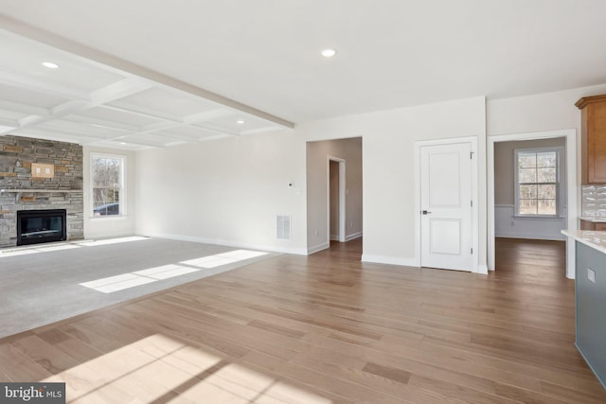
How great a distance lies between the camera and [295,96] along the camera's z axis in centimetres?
449

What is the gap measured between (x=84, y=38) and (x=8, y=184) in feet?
20.7

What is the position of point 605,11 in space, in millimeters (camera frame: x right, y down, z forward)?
(2365, -1488, 2424)

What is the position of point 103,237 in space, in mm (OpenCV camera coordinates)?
(-5413, 977, 8422)

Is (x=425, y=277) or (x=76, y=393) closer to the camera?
(x=76, y=393)

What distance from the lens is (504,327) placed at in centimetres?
270

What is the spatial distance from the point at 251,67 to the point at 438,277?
3.66 m

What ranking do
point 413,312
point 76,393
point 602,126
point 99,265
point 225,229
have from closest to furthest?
point 76,393 → point 413,312 → point 602,126 → point 99,265 → point 225,229

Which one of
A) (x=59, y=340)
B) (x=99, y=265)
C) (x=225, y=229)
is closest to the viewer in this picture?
(x=59, y=340)

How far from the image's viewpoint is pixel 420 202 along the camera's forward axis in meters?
4.95

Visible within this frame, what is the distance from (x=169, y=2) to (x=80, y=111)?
354 centimetres

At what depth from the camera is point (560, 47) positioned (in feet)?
9.91

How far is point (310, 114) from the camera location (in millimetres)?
5434

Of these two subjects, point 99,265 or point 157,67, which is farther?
point 99,265

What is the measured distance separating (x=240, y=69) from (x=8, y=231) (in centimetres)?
717

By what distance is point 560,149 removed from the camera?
764cm

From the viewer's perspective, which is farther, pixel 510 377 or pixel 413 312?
pixel 413 312

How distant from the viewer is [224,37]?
2.81 metres

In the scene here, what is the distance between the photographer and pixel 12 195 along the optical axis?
702cm

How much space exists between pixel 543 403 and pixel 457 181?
3.47m

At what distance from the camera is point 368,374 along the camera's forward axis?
203 centimetres

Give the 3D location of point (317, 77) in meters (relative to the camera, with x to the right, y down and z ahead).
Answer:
(0.18, -1.51, 3.76)

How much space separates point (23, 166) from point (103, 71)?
18.4 feet
